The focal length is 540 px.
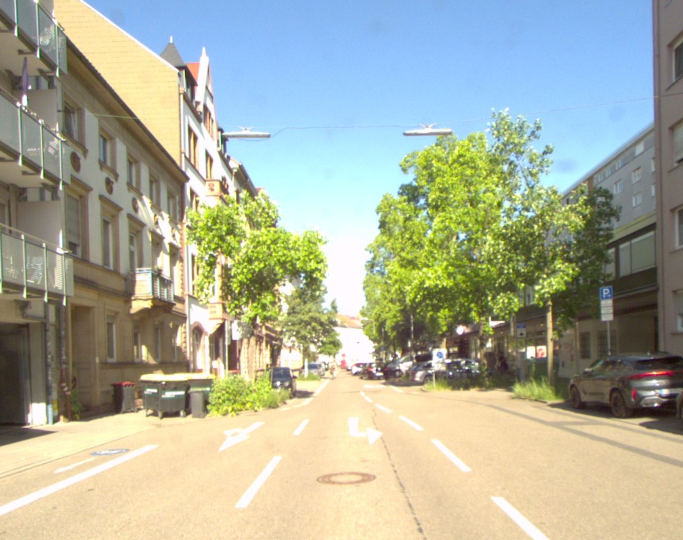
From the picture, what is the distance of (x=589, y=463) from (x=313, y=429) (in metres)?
6.85

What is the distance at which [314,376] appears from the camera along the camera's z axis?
43.2 meters

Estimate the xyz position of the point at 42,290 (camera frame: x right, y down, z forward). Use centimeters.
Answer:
(-673, 53, 1227)

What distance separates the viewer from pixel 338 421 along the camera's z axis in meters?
14.5

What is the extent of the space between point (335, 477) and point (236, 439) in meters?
5.26

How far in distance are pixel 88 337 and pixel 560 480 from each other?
1514 cm

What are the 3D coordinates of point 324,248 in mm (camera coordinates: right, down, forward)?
(-557, -609, 18613)

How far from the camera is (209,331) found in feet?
102

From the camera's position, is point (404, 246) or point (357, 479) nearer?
point (357, 479)

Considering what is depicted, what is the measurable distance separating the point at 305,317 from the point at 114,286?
23.7 meters

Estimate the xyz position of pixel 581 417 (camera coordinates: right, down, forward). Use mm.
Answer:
(6720, 4110, 14410)

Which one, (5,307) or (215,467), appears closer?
(215,467)

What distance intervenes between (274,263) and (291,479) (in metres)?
11.8

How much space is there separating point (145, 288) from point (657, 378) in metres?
16.6

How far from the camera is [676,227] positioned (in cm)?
1854

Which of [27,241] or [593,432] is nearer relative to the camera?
[593,432]

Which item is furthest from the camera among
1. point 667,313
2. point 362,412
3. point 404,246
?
point 404,246

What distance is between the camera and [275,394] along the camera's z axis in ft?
63.0

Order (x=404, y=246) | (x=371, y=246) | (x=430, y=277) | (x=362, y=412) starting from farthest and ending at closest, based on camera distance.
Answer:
(x=371, y=246) > (x=404, y=246) > (x=430, y=277) > (x=362, y=412)

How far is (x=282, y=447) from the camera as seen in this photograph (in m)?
10.4

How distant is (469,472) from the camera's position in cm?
736

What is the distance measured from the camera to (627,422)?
41.5ft

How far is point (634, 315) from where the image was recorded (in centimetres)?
2599
